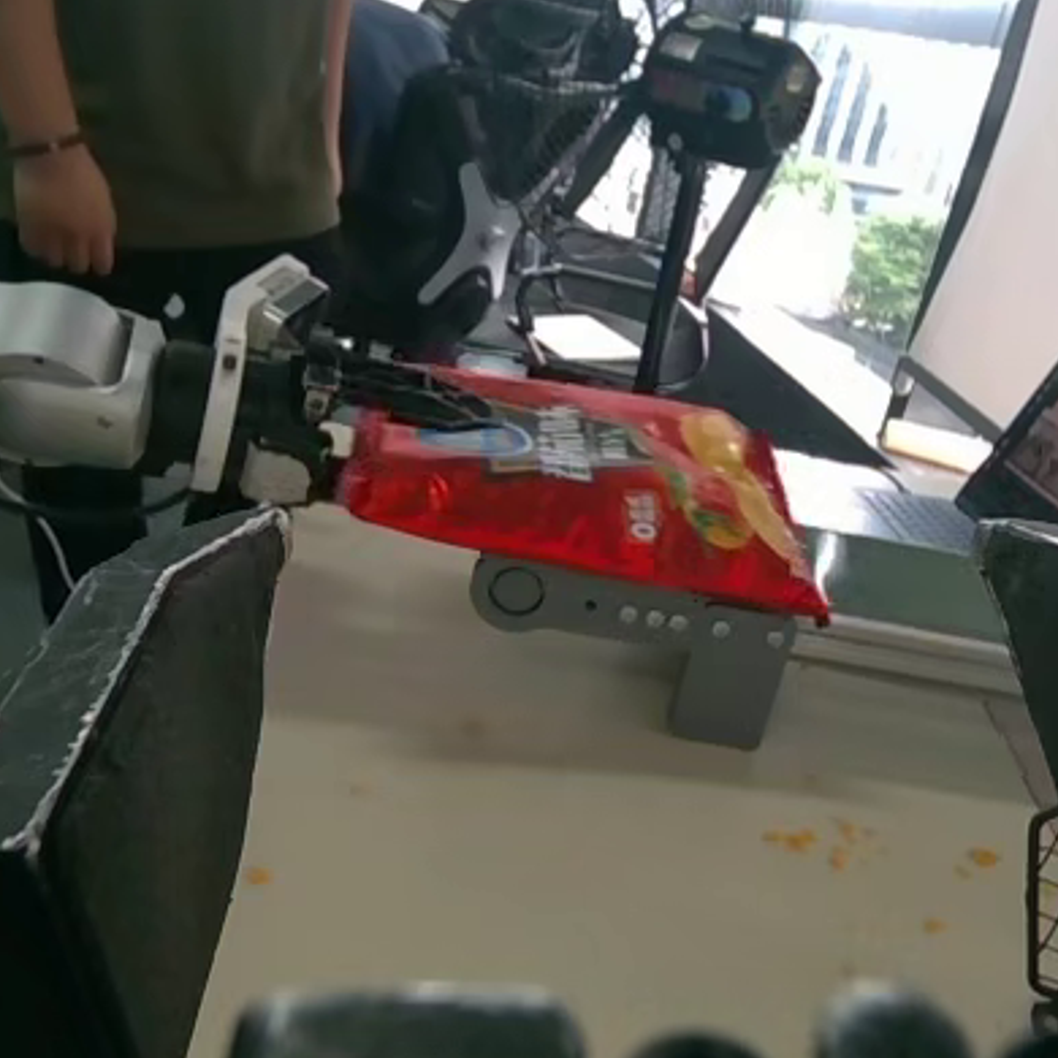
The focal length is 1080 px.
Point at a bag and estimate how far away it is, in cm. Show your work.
Pixel: (617, 484)
Opposite edges: (360, 430), (790, 521)
Size in the image = sqrt((790 - 360)^2 + (521 - 430)^2) = 440 px
Real size: about 18.9 cm
Depth = focal length * real size / size in the image = 1080 * 18.9 / 440 = 46.4 cm
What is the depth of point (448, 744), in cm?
43.7
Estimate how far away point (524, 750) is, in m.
0.443
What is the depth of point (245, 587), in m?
0.090
